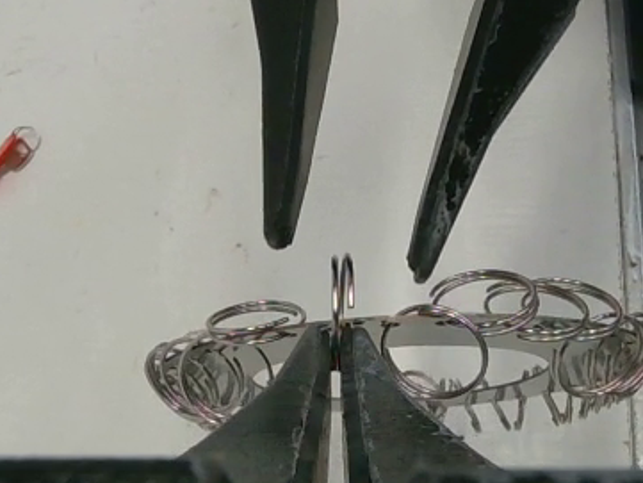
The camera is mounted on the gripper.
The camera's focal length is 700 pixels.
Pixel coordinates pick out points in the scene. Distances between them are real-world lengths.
The direct distance between point (x=535, y=453) and point (x=417, y=450) works out to 10.9 inches.
Point (x=114, y=4) lies at roughly 20.6 inches from the camera.
Of the two, point (x=143, y=442) and point (x=513, y=432), the farther is point (x=143, y=442).
The estimated depth of point (x=535, y=453) from the camera is 13.0 inches.
The depth at point (x=572, y=198) is 14.7 inches.
Between point (x=146, y=11) and point (x=417, y=450), the object deeper in the scene is point (x=146, y=11).
